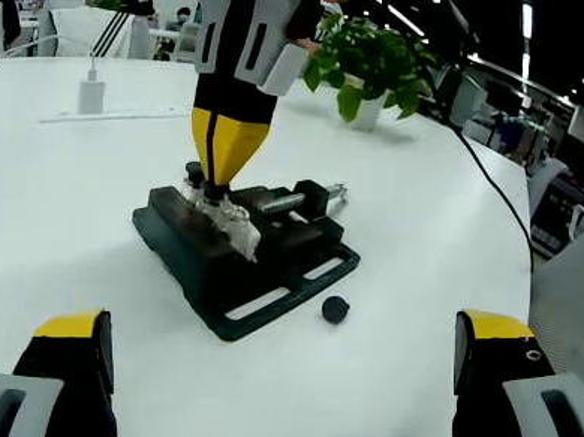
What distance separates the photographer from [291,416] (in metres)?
0.14

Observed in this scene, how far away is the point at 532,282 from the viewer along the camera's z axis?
0.35m

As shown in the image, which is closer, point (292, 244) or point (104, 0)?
point (292, 244)

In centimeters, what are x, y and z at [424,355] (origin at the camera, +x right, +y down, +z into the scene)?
(9.6, 10.2, 20.2)

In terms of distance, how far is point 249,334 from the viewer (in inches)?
7.22

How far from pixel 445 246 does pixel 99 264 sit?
1.193ft

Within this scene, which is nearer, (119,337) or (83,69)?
(119,337)

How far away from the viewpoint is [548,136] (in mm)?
3614

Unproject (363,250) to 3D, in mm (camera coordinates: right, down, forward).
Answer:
(69, 32, 303)

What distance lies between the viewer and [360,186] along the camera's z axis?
44.7cm

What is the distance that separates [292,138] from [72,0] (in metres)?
2.02

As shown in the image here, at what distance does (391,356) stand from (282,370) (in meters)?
0.08

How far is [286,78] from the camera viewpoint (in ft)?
0.51

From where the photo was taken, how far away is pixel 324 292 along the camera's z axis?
0.771ft

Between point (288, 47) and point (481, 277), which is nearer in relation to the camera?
point (288, 47)

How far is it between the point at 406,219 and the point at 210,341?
1.000 feet

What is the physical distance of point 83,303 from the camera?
155 mm

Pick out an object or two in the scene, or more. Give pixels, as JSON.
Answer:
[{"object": "clear glass vials", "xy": [229, 219]}]
